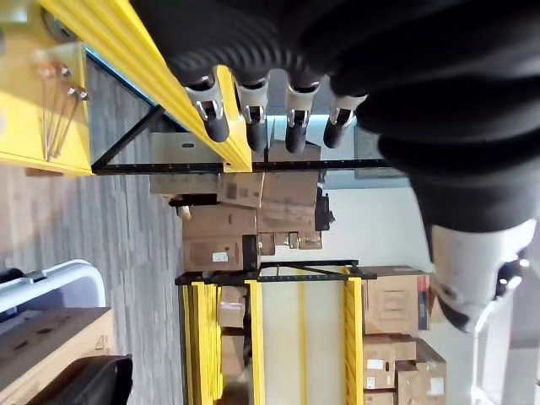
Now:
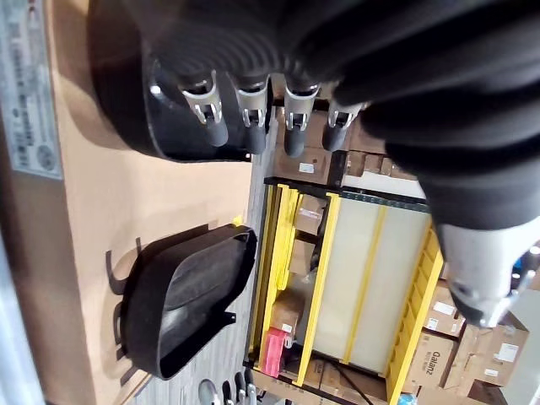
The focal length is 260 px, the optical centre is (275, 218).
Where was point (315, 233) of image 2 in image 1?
[241, 325]
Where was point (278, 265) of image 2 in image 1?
[209, 370]
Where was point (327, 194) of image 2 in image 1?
[245, 282]
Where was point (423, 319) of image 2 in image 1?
[361, 380]
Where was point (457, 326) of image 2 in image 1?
[391, 378]
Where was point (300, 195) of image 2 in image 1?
[218, 288]
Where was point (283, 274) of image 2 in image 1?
[217, 379]
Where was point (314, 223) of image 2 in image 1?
[238, 314]
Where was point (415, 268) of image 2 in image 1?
[342, 325]
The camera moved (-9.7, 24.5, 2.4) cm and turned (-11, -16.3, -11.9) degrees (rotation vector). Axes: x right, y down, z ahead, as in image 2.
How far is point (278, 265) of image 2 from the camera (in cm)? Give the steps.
In image 1: (209, 370)
Lens distortion: small
With the camera's turn undone = (209, 370) rotated by (11, 16.3, 11.9) degrees = (265, 297)
Shift in y = 297 - 265 = 32 px
Pixels from centre = 297 - 218 = 79 px
Depth = (focal length × move down - pixels from centre × move ahead) / shift = (260 × 24.5 - 79 × 2.4) / 32 = (6370 - 189.6) / 32 = 6180.4 / 32 = 193.1 cm
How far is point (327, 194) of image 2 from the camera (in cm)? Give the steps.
In image 1: (245, 282)
Lens distortion: small
With the camera's turn undone = (245, 282) rotated by (11, 16.3, 11.9) degrees = (312, 231)
Shift in y = 231 - 194 = 37 px
Pixels from centre = 231 - 218 = 13 px
Depth = (focal length × move down - pixels from centre × move ahead) / shift = (260 × 24.5 - 13 × 2.4) / 37 = (6370 - 31.2) / 37 = 6338.8 / 37 = 171.3 cm
